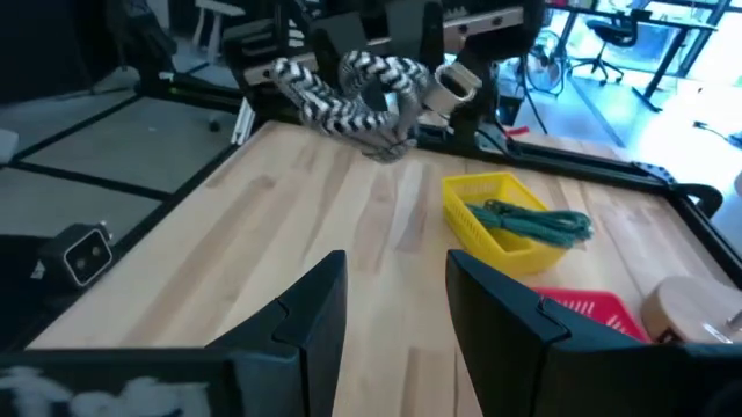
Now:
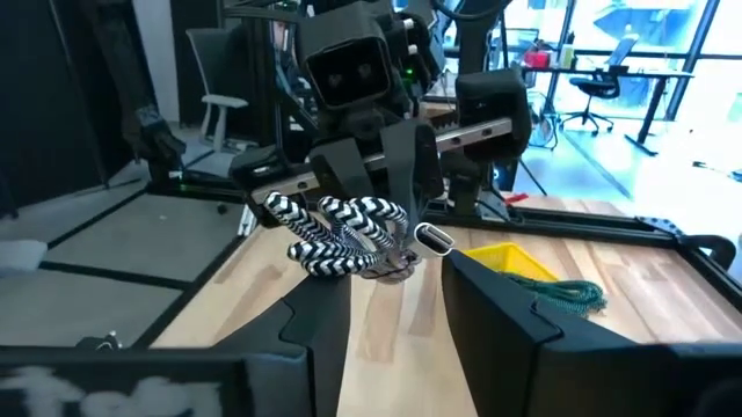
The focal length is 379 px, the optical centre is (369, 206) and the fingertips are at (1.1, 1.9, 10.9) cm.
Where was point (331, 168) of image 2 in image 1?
[331, 44]
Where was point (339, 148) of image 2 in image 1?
[342, 23]
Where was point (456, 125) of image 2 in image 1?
[465, 11]
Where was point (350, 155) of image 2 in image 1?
[354, 33]
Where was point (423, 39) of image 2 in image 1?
out of view
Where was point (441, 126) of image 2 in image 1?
[449, 10]
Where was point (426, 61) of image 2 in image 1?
out of view
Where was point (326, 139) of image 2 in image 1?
[328, 14]
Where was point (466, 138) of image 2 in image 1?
[474, 27]
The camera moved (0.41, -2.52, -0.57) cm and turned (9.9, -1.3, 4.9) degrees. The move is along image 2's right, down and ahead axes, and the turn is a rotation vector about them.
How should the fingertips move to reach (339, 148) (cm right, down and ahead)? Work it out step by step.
Same point in image 1: (342, 23)
Lens distortion: small
Corrected for the turn = (342, 23) rotated by (-9.9, 1.3, -4.9) degrees = (340, 101)
Shift in y = 101 - 148 = -47 px
Pixels from centre = 101 - 206 = -105 px
Depth = (focal length · move down - pixels from centre · move ahead) / shift = (379 · (-2.52) - (-105) · (-0.57)) / (-47) = (-955.08 - 59.85) / (-47) = -1014.93 / (-47) = 21.6 cm
Right of the camera = (x - centre x) · depth / focal length = (339 - 369) · 21.6 / 379 = -1.7 cm
Down from the camera = (y - centre y) · depth / focal length = (148 - 206) · 21.6 / 379 = -3.3 cm
From the fingertips = (right, down, depth) - fingertips = (-1.7, -3.3, 21.6) - (1.1, 1.9, 10.9) = (-2.8, -5.2, 10.7) cm
Between the fingers? no
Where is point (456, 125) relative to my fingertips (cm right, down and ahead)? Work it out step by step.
Same point in image 1: (465, 11)
Lens distortion: small
Corrected for the turn = (465, 11) rotated by (-9.9, 1.3, -4.9) degrees = (454, 80)
Shift in y = 80 - 125 = -45 px
Pixels from centre = 80 - 206 = -126 px
Depth = (focal length · move down - pixels from centre · move ahead) / shift = (379 · (-2.52) - (-126) · (-0.57)) / (-45) = (-955.08 - 71.82) / (-45) = -1026.9 / (-45) = 22.8 cm
Right of the camera = (x - centre x) · depth / focal length = (456 - 369) · 22.8 / 379 = 5.2 cm
Down from the camera = (y - centre y) · depth / focal length = (125 - 206) · 22.8 / 379 = -4.9 cm
From the fingertips = (right, down, depth) - fingertips = (5.2, -4.9, 22.8) - (1.1, 1.9, 10.9) = (4.1, -6.8, 11.9) cm
Between the fingers? no
